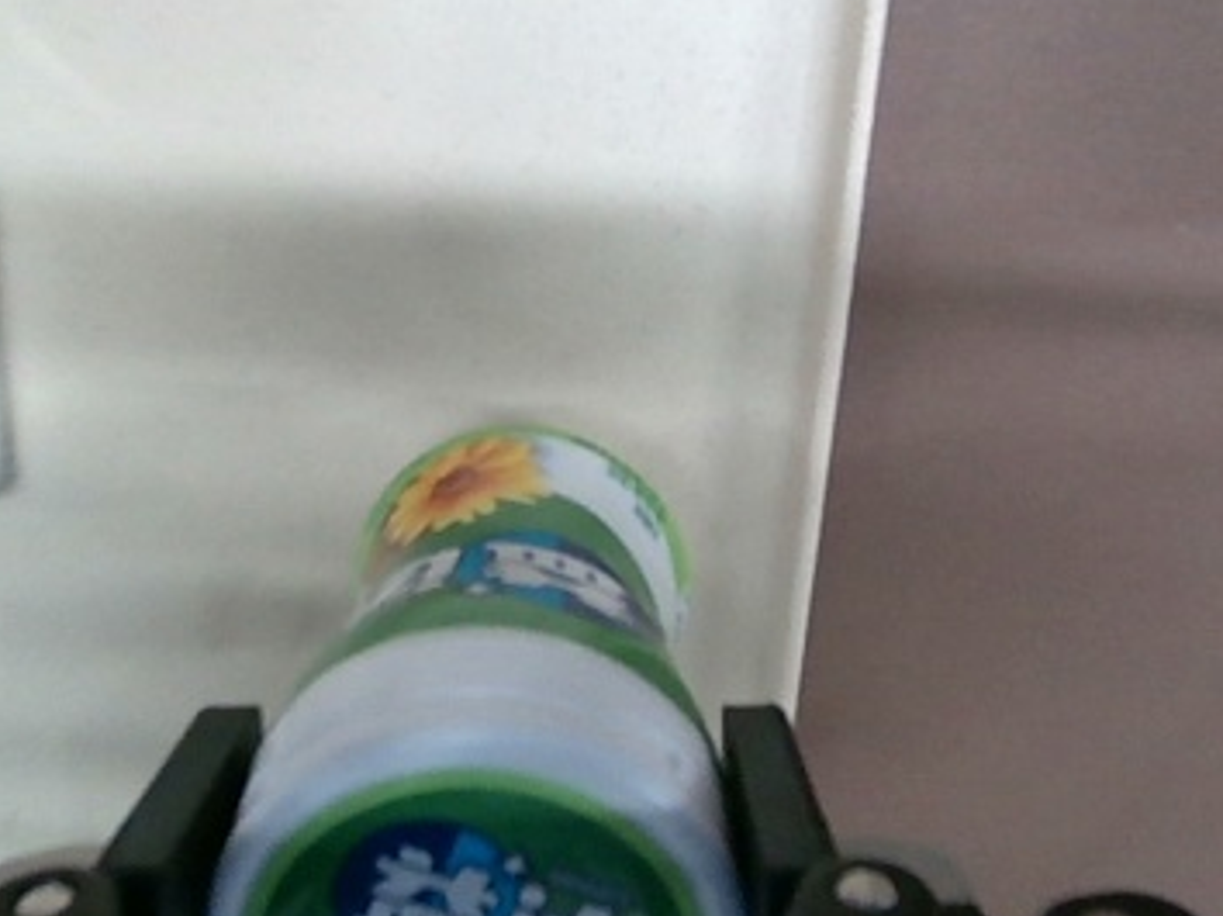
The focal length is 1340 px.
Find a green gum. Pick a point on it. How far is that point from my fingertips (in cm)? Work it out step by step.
Where the fingertips would meet: at (502, 757), depth: about 15.5 cm
Green gum: at (488, 855), depth: about 12.1 cm
Ahead = object depth - fingertip depth = 12.1 - 15.5 = -3.4 cm
Right of the fingertips: about 0.1 cm
Down from the fingertips: about -0.2 cm
Distance = sqrt(ahead^2 + right^2 + down^2) = sqrt((-3.4)^2 + 0.1^2 + (-0.2)^2) = 3.4 cm
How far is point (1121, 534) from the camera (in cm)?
24.7
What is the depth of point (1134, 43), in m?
0.228
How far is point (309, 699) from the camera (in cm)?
13.3
